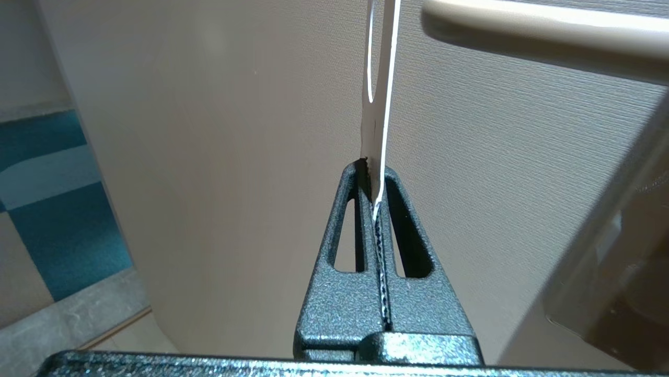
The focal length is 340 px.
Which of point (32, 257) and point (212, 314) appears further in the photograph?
point (32, 257)

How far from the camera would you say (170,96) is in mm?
416

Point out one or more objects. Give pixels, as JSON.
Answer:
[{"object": "door handle", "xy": [543, 24]}]

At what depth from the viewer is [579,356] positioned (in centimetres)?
19.7

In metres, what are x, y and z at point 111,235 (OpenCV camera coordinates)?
(-0.901, 0.186, 1.356)

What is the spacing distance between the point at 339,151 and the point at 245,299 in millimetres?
338

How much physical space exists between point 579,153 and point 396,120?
0.100 meters

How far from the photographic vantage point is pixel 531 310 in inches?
8.11

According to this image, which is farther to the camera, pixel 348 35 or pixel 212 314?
pixel 212 314

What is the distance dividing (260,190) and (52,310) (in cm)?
113.4

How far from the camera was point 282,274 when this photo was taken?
1.315 ft

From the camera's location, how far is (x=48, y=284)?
1.164 metres

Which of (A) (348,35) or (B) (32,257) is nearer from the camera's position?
(A) (348,35)

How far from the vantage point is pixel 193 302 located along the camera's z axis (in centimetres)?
68.9

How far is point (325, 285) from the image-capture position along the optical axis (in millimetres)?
76

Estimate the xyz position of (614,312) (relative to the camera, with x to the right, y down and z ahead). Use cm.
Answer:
(14.2, 6.3, 17.0)

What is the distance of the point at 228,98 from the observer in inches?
13.12

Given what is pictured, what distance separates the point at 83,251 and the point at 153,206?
3.057ft
